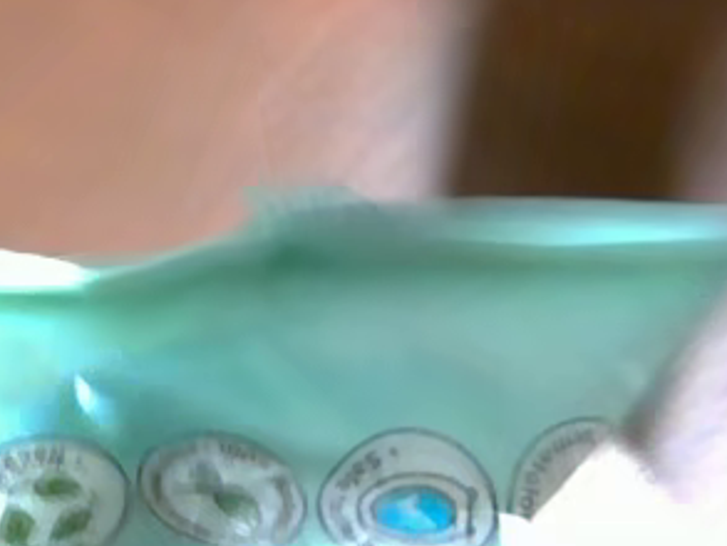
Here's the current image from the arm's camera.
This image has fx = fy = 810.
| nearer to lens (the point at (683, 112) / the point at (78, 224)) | point at (683, 112) |
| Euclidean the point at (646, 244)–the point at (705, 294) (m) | 0.012 |
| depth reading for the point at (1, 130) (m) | 0.189 |
